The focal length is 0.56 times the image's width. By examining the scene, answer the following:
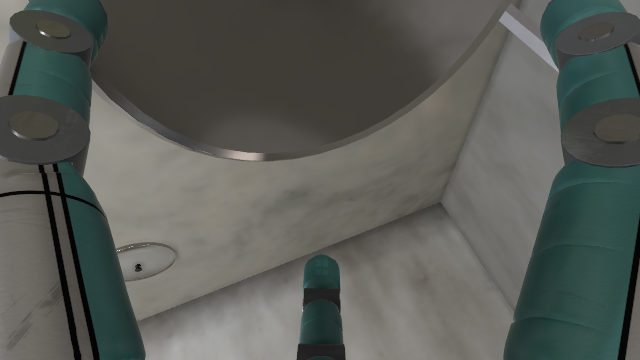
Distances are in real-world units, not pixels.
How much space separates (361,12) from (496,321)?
2.573 meters

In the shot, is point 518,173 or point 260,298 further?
point 260,298

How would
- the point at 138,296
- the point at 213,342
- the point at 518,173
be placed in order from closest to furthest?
the point at 518,173, the point at 138,296, the point at 213,342

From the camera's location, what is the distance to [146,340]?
102.23 inches

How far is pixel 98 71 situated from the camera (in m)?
0.269

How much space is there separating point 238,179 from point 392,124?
842 mm

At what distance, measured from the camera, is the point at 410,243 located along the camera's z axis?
2844 millimetres

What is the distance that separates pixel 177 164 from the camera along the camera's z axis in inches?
62.28

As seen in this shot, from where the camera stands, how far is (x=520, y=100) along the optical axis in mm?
1781

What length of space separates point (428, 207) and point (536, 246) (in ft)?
10.054

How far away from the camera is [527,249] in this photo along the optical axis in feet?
7.017

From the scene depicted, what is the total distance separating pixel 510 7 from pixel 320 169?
4.260 ft

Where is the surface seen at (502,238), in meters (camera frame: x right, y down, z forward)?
(1.163, 0.373, 2.346)

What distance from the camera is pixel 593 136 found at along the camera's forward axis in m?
0.067

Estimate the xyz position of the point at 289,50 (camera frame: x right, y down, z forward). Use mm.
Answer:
(-45, -190, 541)

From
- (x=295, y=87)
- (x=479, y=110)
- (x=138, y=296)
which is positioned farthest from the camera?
(x=138, y=296)

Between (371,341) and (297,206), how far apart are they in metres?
1.078

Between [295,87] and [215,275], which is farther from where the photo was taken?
[215,275]

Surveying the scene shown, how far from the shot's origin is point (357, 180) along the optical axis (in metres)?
2.253

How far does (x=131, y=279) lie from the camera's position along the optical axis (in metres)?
2.122

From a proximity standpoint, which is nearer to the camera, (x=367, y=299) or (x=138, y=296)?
(x=138, y=296)

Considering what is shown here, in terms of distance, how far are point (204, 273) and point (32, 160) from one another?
2596 mm

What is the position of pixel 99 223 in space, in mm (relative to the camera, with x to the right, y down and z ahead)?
(-38, 7, 63)
